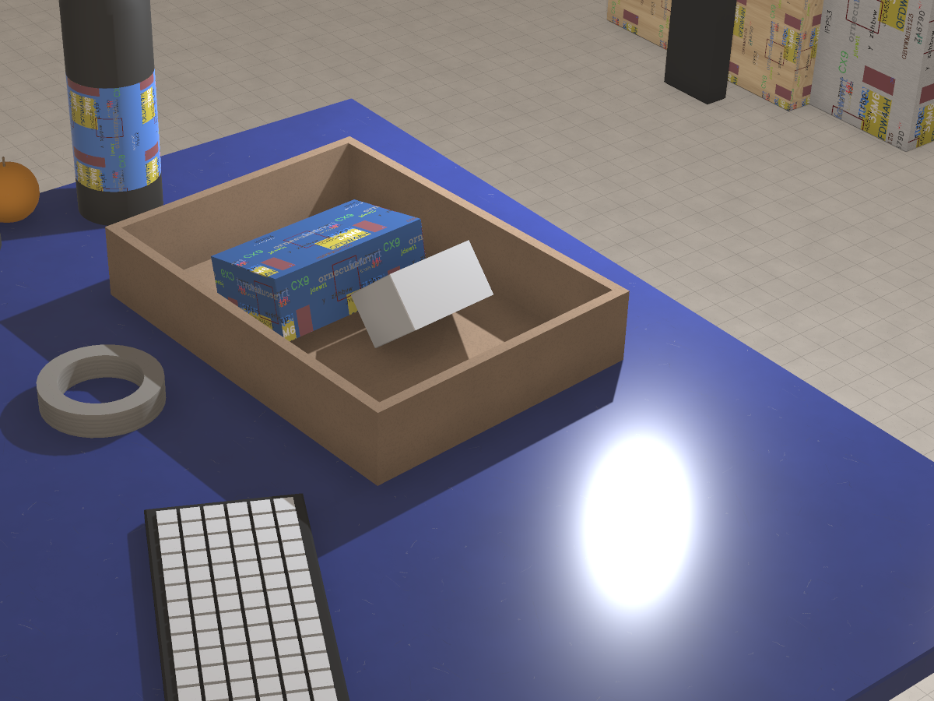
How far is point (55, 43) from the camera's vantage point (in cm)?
416.4

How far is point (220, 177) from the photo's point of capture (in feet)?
6.718

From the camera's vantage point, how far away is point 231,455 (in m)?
1.630

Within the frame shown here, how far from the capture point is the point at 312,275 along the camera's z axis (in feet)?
5.701

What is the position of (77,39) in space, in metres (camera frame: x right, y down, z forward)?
(-0.378, -0.302, 1.847)

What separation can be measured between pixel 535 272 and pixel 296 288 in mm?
234

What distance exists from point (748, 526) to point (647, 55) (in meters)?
2.756

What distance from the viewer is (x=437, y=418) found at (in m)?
1.617

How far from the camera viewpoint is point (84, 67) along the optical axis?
1.860 meters

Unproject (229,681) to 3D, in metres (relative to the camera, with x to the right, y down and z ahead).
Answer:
(-0.172, 0.240, 1.377)

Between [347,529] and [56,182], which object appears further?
[56,182]

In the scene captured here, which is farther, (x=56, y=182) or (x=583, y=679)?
(x=56, y=182)

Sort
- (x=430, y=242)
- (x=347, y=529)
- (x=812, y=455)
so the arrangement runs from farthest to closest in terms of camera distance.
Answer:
(x=430, y=242)
(x=812, y=455)
(x=347, y=529)

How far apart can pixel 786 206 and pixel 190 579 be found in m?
2.366

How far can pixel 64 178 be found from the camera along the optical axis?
3.646 meters

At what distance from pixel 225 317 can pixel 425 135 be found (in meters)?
2.193

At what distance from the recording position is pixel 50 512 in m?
1.557
